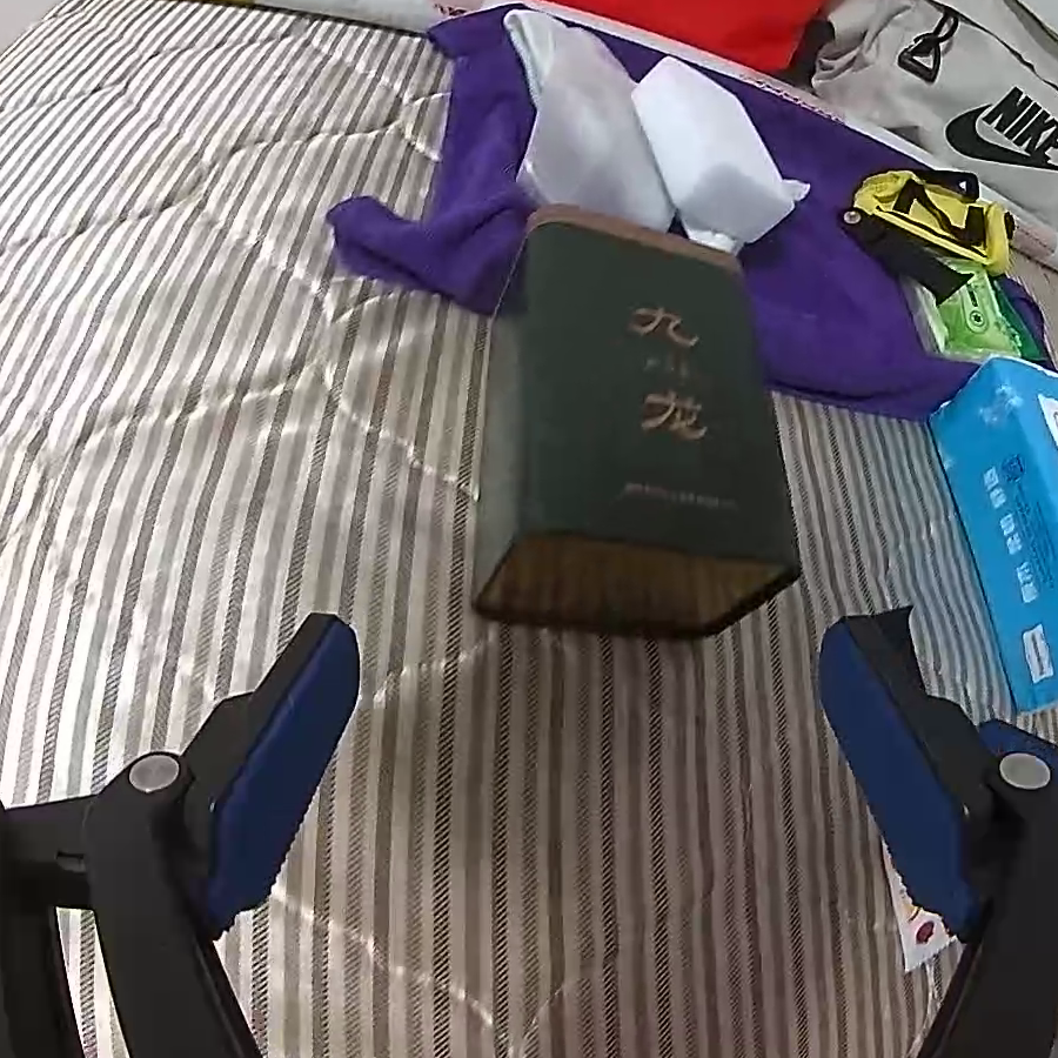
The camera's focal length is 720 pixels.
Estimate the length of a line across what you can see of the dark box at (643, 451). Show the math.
True span ≈ 12.8 cm
Edge pixels: (631, 634), (658, 235)
Apparent span = √((658 − 631)² + (634 − 235)²) = 400 px
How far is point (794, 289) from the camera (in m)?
0.347
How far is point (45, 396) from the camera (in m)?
0.191
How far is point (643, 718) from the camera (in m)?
0.210
